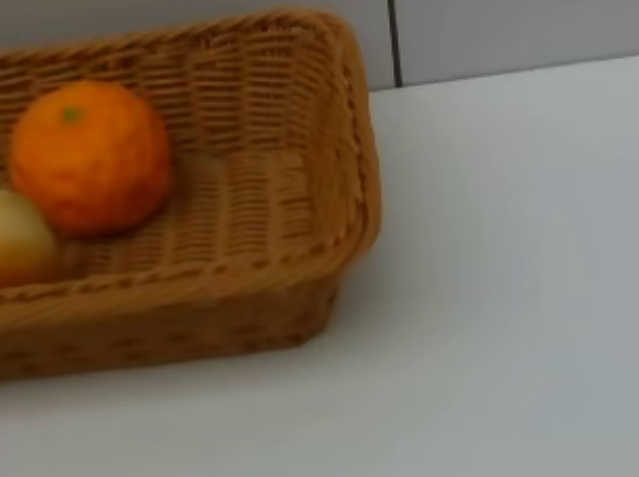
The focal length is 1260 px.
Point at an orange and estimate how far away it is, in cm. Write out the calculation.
Pixel: (89, 143)
Endpoints: (11, 159), (168, 159)
Size in the image = 168 - 11 = 157 px
Physical size ≈ 7.0 cm
Depth = focal length * physical size / size in the image = 1260 * 7.0 / 157 = 56.2 cm
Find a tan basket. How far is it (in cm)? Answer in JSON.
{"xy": [233, 273], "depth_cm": 48.5}
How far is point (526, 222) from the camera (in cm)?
59.1
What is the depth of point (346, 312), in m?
0.563
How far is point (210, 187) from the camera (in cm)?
62.0
